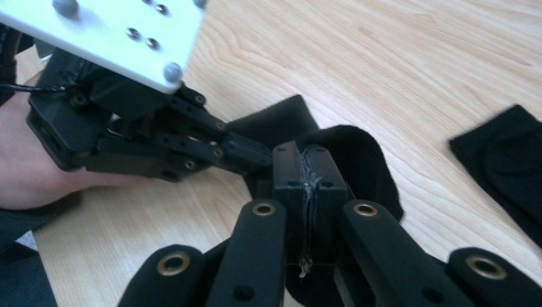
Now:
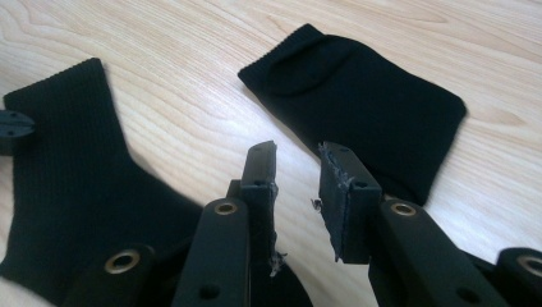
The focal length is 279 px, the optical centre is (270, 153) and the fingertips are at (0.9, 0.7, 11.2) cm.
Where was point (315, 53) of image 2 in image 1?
[534, 138]
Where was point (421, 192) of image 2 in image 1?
out of view
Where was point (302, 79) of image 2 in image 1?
[521, 162]
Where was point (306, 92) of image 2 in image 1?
[524, 175]
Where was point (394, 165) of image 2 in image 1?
out of view
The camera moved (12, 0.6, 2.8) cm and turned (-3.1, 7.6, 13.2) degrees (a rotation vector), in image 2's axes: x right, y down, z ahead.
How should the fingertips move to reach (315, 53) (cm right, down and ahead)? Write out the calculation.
In image 1: (534, 138)
Lens distortion: small
With the camera's turn undone = (534, 138) rotated by (3.1, -7.6, -13.2) degrees = (463, 75)
Shift in x = 463 − 315 = 148 px
Pixels from centre = 463 − 270 = 193 px
Depth = (focal length × move right − pixels from centre × move ahead) / shift = (279 × 12 − 193 × 2.8) / 148 = (3348 − 540.4) / 148 = 2807.6 / 148 = 19.0 cm
Right of the camera = (x − centre x) × depth / focal length = (315 − 270) × 19.0 / 279 = 3.1 cm
Down from the camera = (y − centre y) × depth / focal length = (53 − 153) × 19.0 / 279 = -6.8 cm
Offset = (right, down, depth) − fingertips = (3.1, -6.8, 19.0) − (0.9, 0.7, 11.2) = (2.2, -7.5, 7.8) cm
Between the fingers? no
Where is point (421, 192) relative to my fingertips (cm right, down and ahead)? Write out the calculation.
In image 1: out of view, so can't triangulate
Depth ≈ 13.9 cm
Right of the camera = (x − centre x) × depth / focal length = (421 − 270) × 13.9 / 279 = 7.5 cm
Down from the camera = (y − centre y) × depth / focal length = (192 − 153) × 13.9 / 279 = 1.9 cm
Offset = (right, down, depth) − fingertips = (7.5, 1.9, 13.9) − (0.9, 0.7, 11.2) = (6.6, 1.2, 2.7) cm
Between the fingers? no
